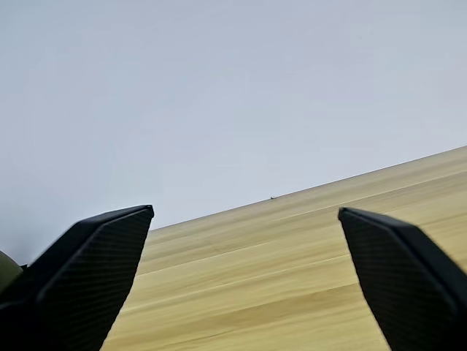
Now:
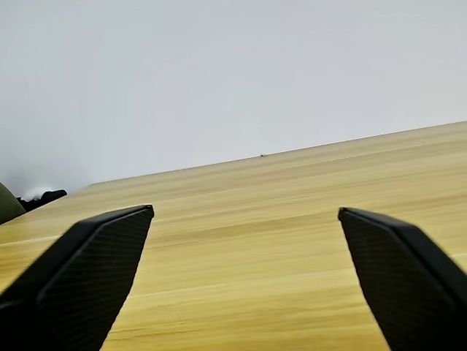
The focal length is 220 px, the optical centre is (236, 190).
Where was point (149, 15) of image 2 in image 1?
[151, 86]
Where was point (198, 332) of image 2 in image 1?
out of view
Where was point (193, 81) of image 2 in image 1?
[196, 140]
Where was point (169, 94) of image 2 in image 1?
[174, 154]
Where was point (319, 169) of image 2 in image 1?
hidden
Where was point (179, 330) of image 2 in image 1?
out of view
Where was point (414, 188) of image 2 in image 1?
[456, 240]
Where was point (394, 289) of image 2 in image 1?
on the gripper
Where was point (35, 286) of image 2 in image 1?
on the gripper
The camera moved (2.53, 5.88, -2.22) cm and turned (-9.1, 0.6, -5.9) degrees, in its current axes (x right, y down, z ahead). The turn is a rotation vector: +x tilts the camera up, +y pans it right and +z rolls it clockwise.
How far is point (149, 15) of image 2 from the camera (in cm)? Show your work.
Same point in image 1: (151, 86)
Lens distortion: small
Corrected for the turn = (151, 86) rotated by (9.1, -0.6, 5.9) degrees = (154, 29)
Parallax in y = 29 − 15 = 14 px
Pixels from centre = 29 − 190 = -161 px
Depth = (focal length × move down − pixels from centre × move ahead) / parallax = (220 × 5.88 − (-161) × (-2.22)) / 14 = (1293.6 − 357.42) / 14 = 936.18 / 14 = 66.9 cm
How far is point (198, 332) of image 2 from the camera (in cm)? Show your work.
Same point in image 1: out of view, so can't triangulate
Depth ≈ 18.0 cm
